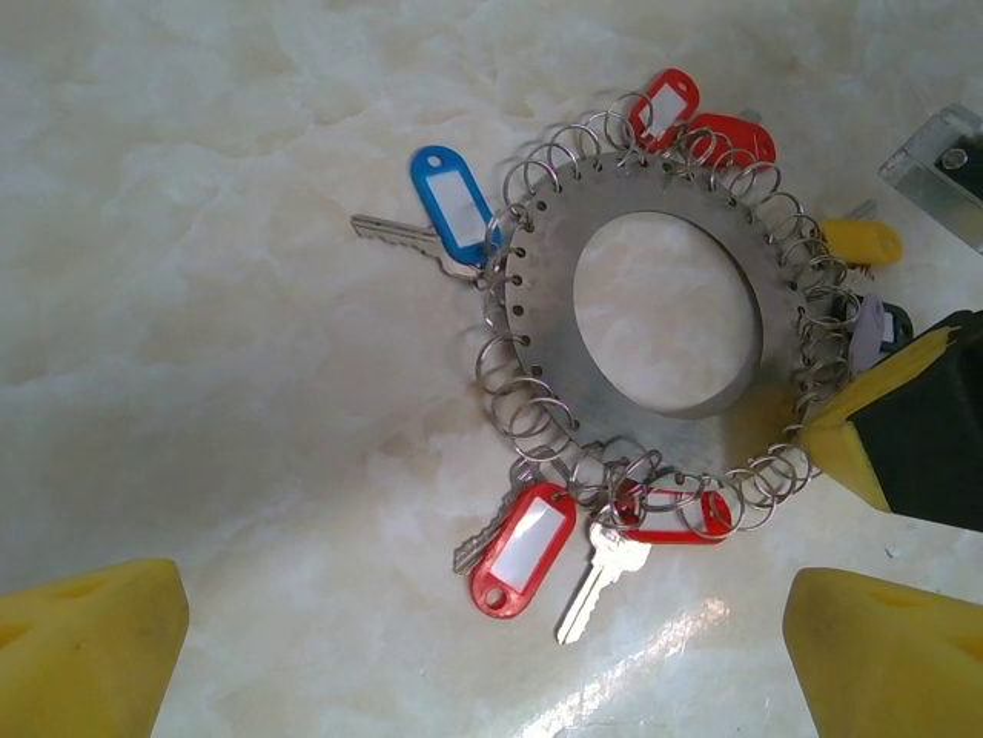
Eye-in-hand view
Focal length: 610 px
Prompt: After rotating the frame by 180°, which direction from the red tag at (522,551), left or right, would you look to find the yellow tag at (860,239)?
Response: Left.

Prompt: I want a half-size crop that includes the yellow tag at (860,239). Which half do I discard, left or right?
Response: Left.

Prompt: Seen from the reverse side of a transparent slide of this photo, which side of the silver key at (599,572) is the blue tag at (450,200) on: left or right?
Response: Right.

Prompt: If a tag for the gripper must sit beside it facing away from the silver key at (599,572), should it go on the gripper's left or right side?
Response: Left.

